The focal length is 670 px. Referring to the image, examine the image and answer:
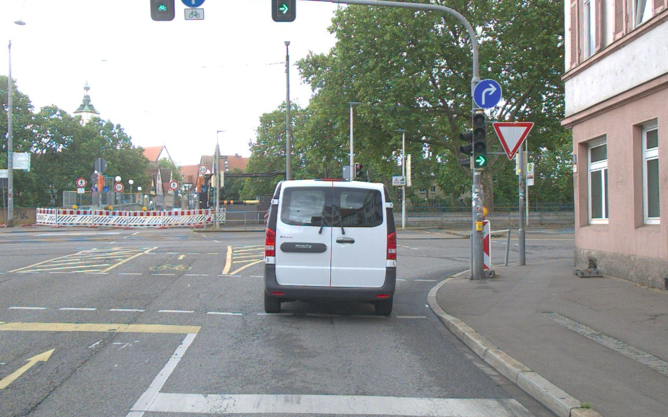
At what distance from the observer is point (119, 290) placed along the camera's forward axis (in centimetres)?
1151

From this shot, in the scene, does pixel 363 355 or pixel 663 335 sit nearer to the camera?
pixel 363 355

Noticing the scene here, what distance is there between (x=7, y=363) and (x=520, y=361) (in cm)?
483

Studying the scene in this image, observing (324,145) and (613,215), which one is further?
(324,145)

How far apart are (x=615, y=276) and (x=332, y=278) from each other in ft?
24.2

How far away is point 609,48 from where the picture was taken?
1361 cm

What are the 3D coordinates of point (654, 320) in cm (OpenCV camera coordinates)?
(416, 139, 882)

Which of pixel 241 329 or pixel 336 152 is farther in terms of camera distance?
pixel 336 152

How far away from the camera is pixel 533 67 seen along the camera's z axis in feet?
129

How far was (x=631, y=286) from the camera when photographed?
39.6 feet

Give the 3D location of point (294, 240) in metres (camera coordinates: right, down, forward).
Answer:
(-0.51, 0.40, 8.76)

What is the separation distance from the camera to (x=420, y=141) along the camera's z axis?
152ft

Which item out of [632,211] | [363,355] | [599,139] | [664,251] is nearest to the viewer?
[363,355]

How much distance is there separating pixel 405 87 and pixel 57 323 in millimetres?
31967

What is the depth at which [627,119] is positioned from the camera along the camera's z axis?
13117 mm

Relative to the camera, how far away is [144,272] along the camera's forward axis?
14.5 metres

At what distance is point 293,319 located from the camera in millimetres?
8995

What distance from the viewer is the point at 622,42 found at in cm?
1308

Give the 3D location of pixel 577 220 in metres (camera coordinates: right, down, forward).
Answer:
(5.68, 0.27, 15.73)

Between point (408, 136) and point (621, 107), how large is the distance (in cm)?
3274

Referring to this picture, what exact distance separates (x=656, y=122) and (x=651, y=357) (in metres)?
6.75

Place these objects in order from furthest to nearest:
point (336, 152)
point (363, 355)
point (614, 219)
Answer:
point (336, 152) > point (614, 219) > point (363, 355)

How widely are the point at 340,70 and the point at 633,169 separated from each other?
2803 cm
